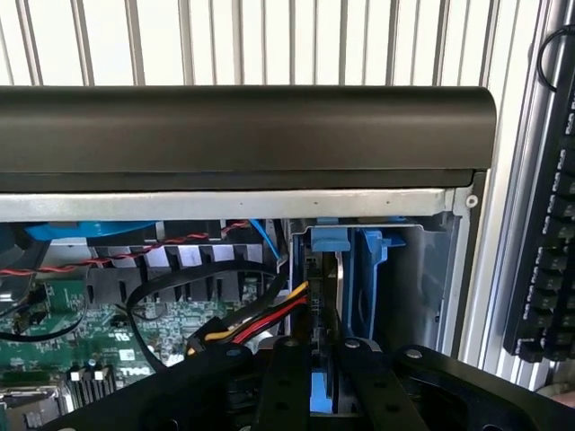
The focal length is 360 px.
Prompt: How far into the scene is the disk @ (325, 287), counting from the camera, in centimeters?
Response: Close to 16.5 centimeters.

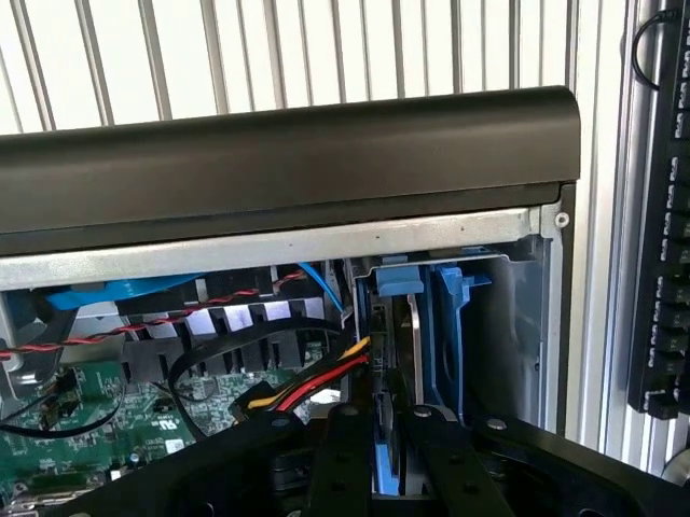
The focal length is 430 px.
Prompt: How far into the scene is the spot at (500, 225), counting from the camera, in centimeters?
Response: Close to 13.8 centimeters.

